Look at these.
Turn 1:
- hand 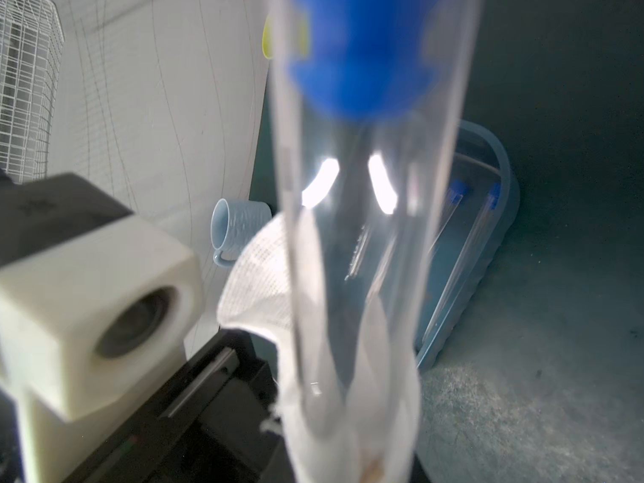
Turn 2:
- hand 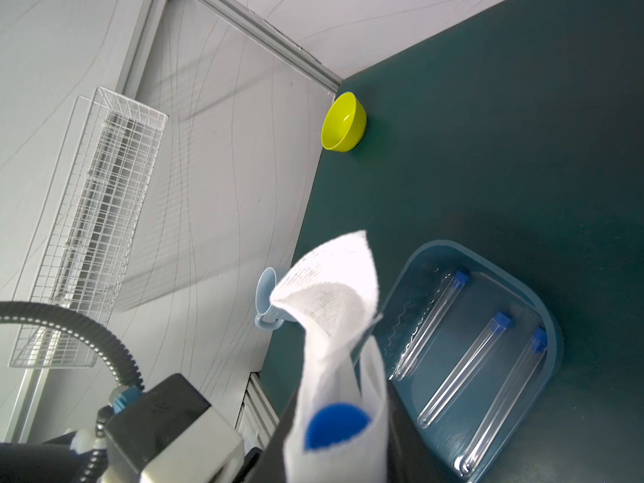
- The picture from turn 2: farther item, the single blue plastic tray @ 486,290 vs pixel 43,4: Pixel 43,4.
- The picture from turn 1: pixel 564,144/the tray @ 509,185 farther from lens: Pixel 564,144.
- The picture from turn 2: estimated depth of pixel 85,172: 51 cm.
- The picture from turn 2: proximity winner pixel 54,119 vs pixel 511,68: Pixel 511,68.
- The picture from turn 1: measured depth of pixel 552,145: 22 cm.
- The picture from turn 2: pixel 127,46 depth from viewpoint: 51 cm.
